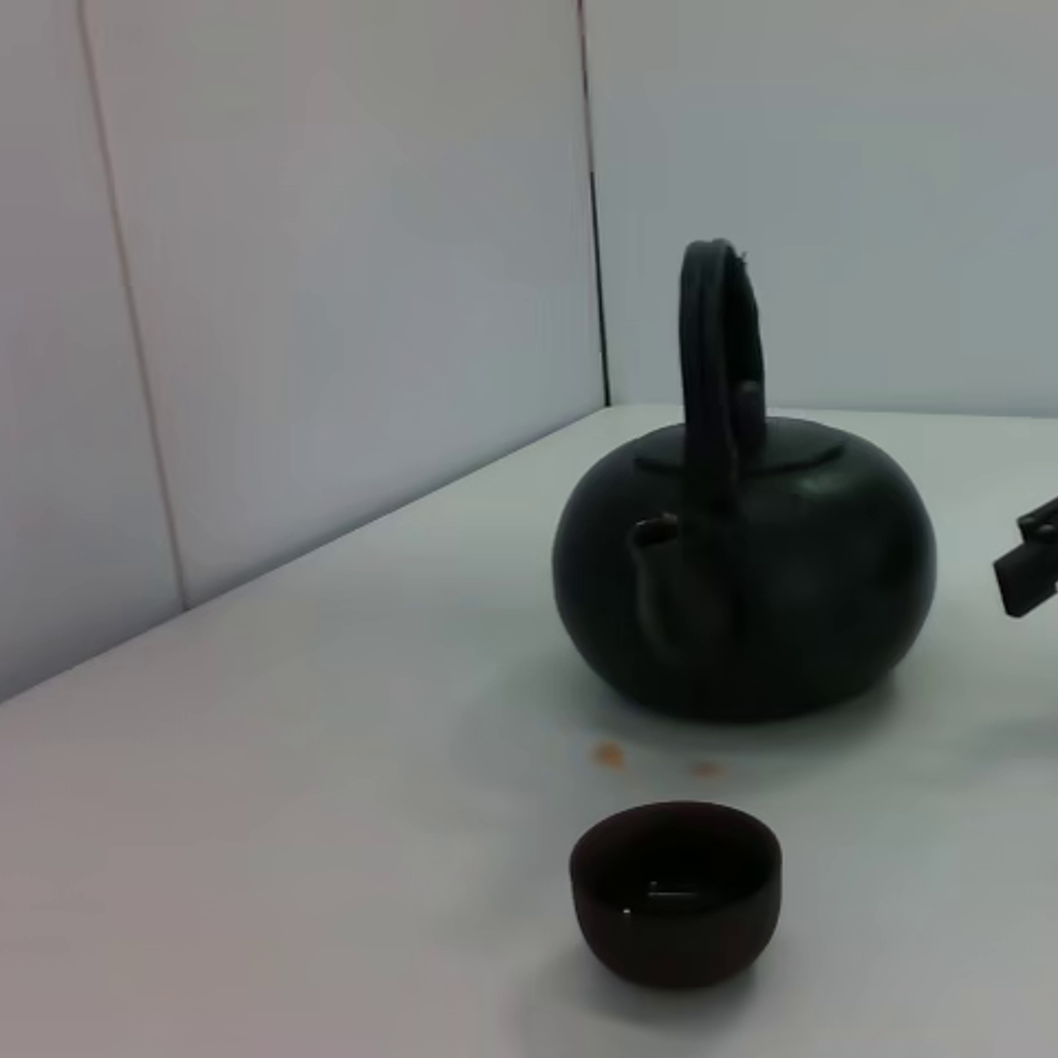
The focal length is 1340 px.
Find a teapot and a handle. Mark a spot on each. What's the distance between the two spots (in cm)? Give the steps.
Teapot: pixel (748, 556), depth ≈ 41.7 cm
Handle: pixel (719, 329), depth ≈ 42.1 cm
Difference in the image plane ≈ 7.2 cm
Depth difference = 42.1 - 41.7 = 0.4 cm
Total distance = √(difference in the image plane² + depth difference²) = √(7.2² + 0.4²) = 7.2 cm
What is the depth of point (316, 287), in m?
0.67
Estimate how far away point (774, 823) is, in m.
0.39
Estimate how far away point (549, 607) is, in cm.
57.7
